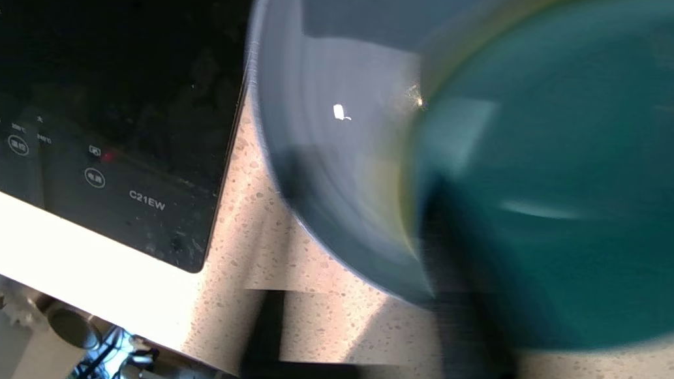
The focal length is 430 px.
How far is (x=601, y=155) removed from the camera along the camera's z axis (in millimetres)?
146

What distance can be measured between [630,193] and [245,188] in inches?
6.09

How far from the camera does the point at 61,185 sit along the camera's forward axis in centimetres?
22.1

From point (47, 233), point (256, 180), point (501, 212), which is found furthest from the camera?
point (47, 233)

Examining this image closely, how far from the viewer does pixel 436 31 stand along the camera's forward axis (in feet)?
0.429

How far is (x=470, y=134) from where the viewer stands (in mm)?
148

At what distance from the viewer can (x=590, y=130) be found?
14.3 cm

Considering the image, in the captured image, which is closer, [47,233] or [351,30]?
[351,30]

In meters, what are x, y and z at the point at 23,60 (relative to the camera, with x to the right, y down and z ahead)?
(-0.139, -0.057, 0.182)

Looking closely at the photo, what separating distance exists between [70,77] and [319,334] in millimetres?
189

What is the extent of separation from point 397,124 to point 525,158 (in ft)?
0.151

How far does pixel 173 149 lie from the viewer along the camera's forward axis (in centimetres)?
19.6

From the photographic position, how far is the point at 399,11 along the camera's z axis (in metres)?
0.127

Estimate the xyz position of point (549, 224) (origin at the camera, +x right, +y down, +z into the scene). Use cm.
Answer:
(7.7, 1.3, 15.8)

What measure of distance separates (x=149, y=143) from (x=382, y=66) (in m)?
0.120

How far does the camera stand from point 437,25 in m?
0.130

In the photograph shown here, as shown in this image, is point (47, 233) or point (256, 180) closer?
point (256, 180)

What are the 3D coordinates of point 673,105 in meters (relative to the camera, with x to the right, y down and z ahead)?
(0.102, -0.026, 0.134)

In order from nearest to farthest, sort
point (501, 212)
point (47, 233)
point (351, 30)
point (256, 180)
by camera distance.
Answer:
point (351, 30) → point (501, 212) → point (256, 180) → point (47, 233)

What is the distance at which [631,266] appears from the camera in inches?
5.74

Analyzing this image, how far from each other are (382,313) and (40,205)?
202 mm

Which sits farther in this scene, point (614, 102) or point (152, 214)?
point (152, 214)

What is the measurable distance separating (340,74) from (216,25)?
0.193 ft
